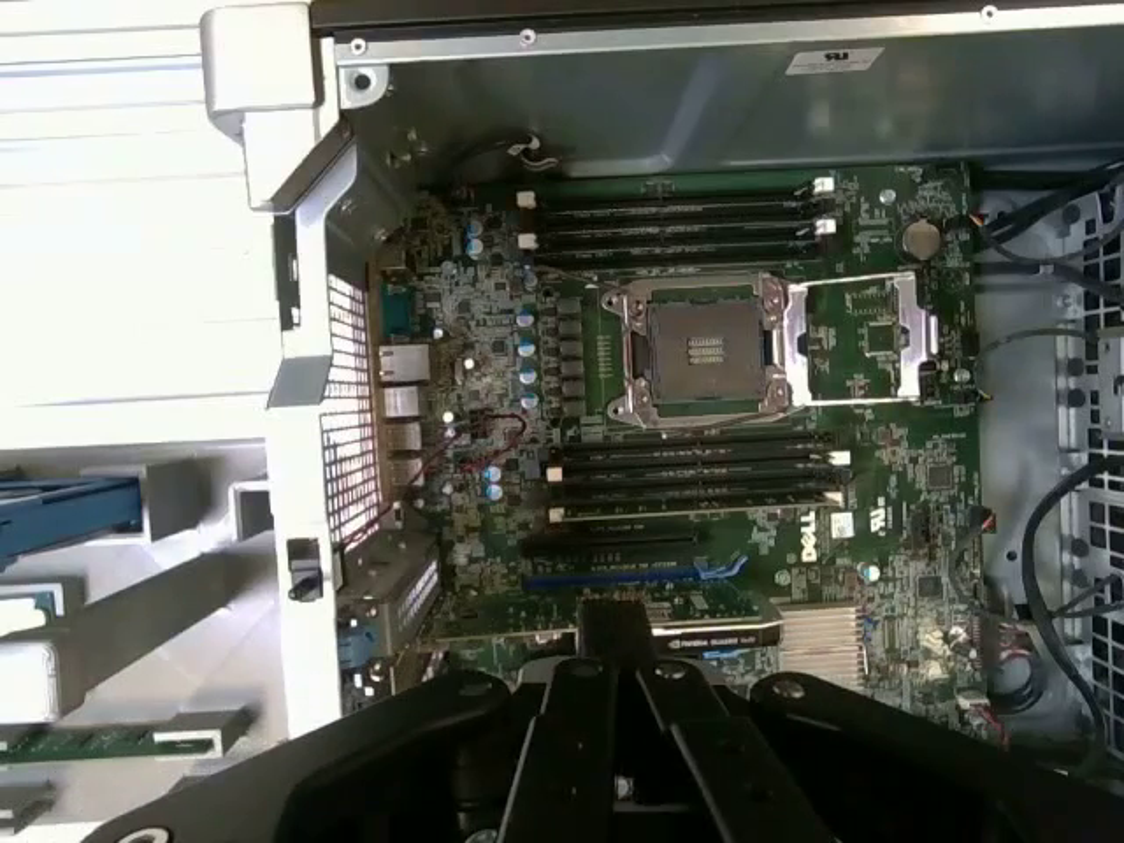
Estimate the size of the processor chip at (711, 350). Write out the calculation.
Actual size ~ 5.7 cm
Endpoints: (652, 353), (763, 349)
Apparent size = sqrt((763 - 652)**2 + (353 - 349)**2) = 111 px
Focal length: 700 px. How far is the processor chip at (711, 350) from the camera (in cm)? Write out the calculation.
Distance from the camera = focal length * actual size / apparent size = 700 * 5.7 / 111 = 35.9 cm
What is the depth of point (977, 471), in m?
0.362
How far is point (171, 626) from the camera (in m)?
0.323
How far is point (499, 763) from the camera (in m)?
0.108
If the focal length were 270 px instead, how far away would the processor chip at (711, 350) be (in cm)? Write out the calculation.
Distance from the camera = focal length * actual size / apparent size = 270 * 5.7 / 111 = 13.9 cm
